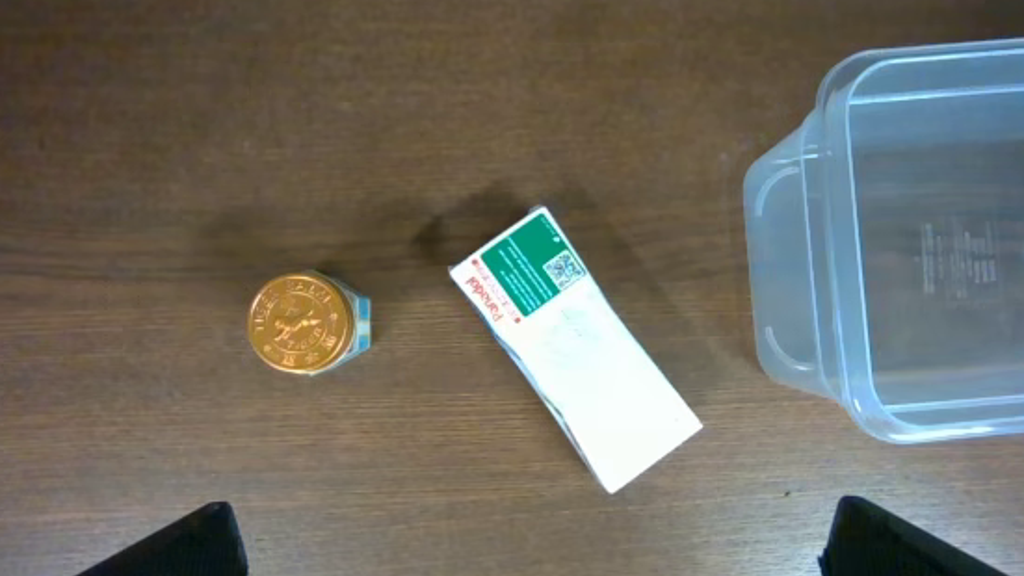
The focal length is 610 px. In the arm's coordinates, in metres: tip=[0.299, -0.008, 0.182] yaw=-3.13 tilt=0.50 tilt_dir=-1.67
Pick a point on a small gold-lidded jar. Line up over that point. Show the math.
Small gold-lidded jar: pixel (309, 314)
Spot straight below the gripper: (515, 404)
Offset right in the picture ≈ -0.081 m
Offset up in the picture ≈ 0.040 m
Picture right, in the arm's axes = (cos(yaw), sin(yaw)) = (cos(-3.13), sin(-3.13)) = (-1.000, -0.012)
Picture up, in the arm's axes = (-sin(yaw), cos(yaw)) = (0.012, -1.000)
Move = offset right · picture right + offset up · picture up = -0.081 · (-1.000, -0.012) + 0.040 · (0.012, -1.000) = (0.081, -0.039) m
New position = tip + move = (0.299, -0.008) + (0.081, -0.039) = (0.380, -0.047) m
Distance to move = √(0.081² + (-0.039)²) = 0.090 m
Lined up already (within 0.02 m)? 0.090 ≥ 0.02, so no
